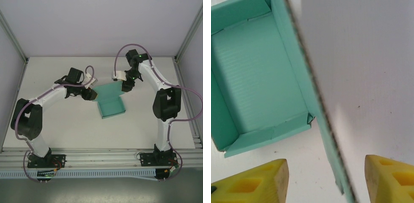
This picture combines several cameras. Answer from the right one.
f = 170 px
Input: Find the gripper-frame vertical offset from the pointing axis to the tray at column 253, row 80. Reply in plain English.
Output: Target offset 0.4 centimetres up.
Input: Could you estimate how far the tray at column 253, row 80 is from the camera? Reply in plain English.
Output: It's about 21.1 centimetres away.
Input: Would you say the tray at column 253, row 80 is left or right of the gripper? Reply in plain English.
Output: That's left.
